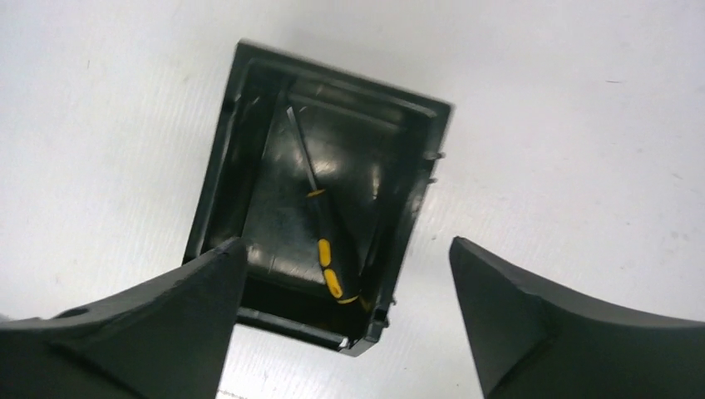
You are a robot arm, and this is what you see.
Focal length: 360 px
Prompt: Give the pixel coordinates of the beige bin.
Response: No beige bin in view

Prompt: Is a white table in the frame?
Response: Yep

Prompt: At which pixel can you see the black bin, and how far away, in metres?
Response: [220, 159], 0.196m

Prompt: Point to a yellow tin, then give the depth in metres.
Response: No yellow tin in view

